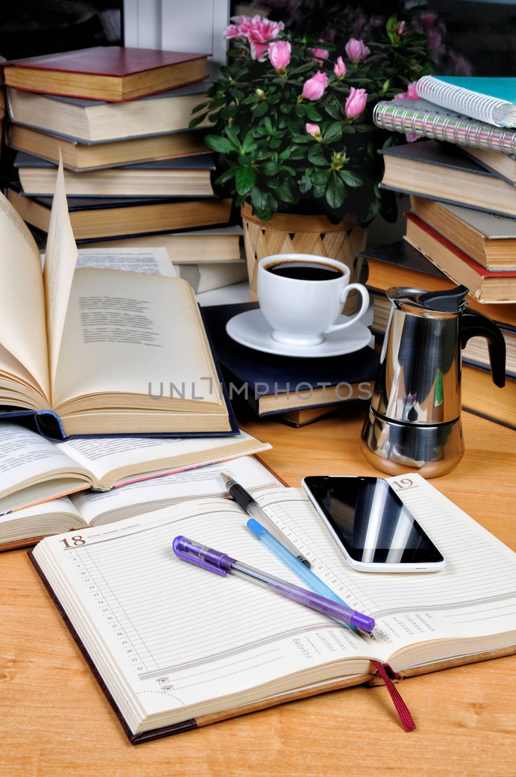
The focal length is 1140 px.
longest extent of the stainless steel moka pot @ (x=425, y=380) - 138 millimetres
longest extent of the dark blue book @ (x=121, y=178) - 182 millimetres
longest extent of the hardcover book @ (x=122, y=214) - 206 millimetres
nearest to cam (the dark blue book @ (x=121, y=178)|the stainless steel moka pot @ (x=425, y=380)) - the stainless steel moka pot
